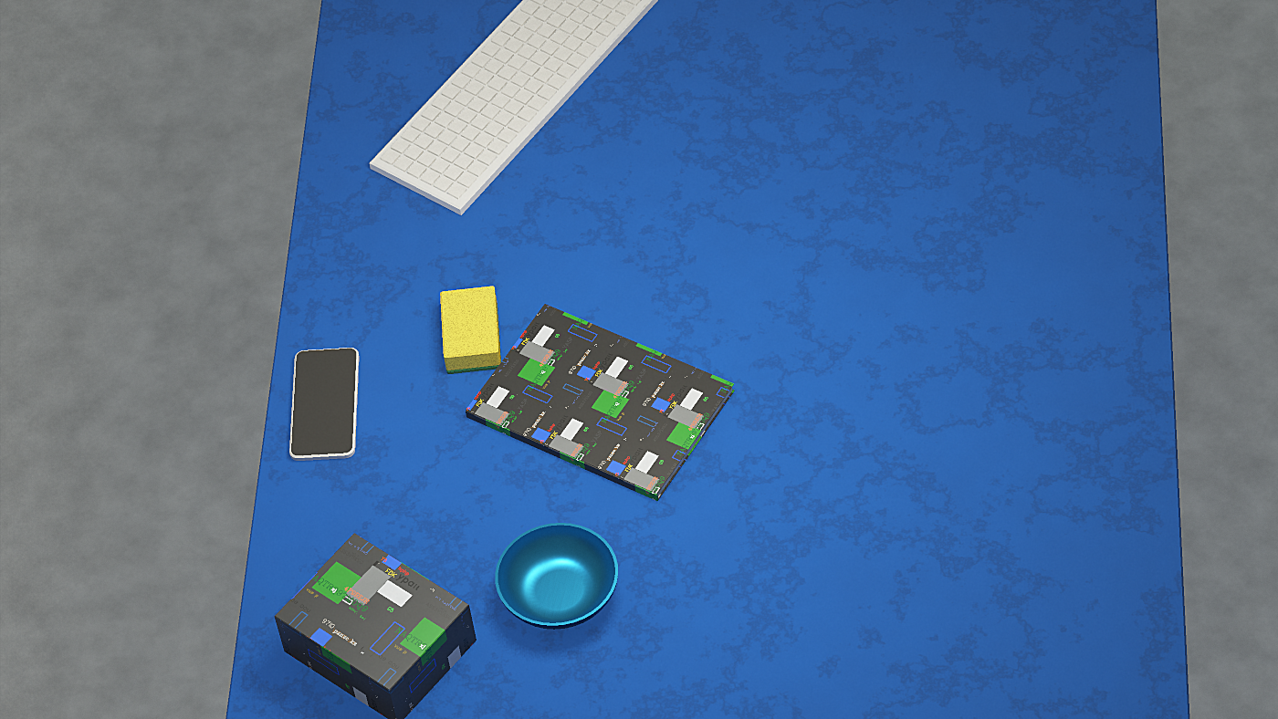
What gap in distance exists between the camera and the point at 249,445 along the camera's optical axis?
17.101ft

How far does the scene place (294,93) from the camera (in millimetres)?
5601

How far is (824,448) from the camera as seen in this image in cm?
399.8

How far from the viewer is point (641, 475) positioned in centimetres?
398.0

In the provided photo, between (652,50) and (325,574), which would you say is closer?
(325,574)

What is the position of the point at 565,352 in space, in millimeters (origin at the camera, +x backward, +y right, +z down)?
(-4087, -79, -7)

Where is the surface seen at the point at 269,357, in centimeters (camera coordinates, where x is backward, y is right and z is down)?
(-530.4, -51.8, -0.3)

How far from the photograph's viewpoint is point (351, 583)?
3860 millimetres

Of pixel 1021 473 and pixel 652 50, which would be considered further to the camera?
pixel 652 50

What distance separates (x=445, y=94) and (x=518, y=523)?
1.962 feet

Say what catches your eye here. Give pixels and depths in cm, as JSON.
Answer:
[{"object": "keyboard", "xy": [504, 96], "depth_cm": 431.3}, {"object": "sponge", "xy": [470, 329], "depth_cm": 409.2}]

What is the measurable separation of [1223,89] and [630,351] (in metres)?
1.665

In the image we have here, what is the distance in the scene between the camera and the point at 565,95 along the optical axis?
431.4cm

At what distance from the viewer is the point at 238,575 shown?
5.082 metres

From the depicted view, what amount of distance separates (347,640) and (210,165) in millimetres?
1833

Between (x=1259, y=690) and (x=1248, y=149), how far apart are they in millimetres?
909

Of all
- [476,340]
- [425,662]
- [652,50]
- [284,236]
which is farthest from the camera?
[284,236]

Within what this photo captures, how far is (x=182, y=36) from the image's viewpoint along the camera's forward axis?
5689 millimetres
